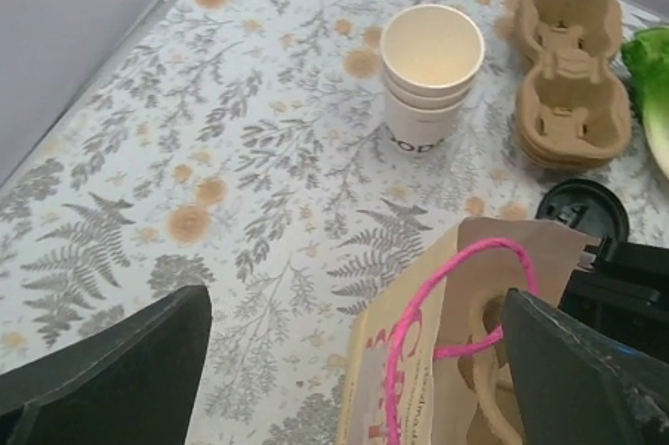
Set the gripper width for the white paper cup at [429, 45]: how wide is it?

around 8.8 centimeters

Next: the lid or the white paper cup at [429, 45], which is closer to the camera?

the white paper cup

